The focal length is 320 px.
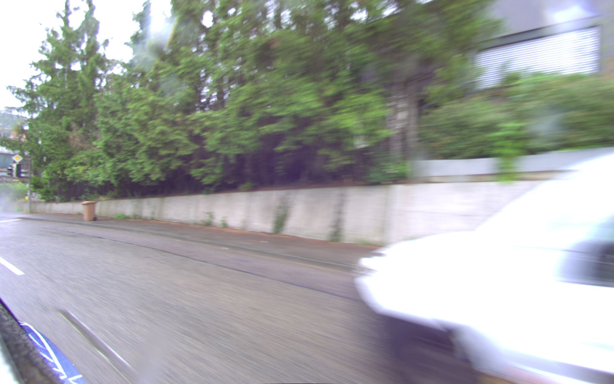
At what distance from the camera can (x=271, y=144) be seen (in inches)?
353

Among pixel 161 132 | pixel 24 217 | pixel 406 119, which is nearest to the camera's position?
pixel 406 119

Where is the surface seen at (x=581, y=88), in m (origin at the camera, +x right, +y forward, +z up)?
(4.95, 5.66, 1.77)

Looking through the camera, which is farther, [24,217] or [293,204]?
[24,217]

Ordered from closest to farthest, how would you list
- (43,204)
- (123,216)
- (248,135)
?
(248,135) → (123,216) → (43,204)

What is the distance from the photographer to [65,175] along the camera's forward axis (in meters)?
18.7

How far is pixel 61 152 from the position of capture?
17.8 metres

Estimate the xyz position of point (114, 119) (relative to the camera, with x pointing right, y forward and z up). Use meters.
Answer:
(-8.99, 15.32, 3.31)

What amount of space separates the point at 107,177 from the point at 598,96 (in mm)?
16604

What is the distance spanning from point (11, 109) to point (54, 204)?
255 inches

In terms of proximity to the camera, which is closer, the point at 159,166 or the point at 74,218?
the point at 159,166

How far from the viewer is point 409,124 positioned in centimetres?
857

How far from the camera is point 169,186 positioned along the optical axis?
15.0m

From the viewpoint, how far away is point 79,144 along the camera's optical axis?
16625mm

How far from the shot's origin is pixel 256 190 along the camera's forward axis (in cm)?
1095

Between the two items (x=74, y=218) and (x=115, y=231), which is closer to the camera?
(x=115, y=231)

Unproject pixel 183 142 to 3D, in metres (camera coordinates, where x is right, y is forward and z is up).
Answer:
(-3.94, 10.62, 1.57)

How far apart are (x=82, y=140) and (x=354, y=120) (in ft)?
54.5

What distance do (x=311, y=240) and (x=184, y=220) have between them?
6.78 meters

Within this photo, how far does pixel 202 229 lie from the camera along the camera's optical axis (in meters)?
11.7

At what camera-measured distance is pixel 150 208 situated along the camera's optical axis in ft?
49.1

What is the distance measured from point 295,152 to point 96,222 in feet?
36.2

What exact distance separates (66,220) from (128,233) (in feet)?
22.7
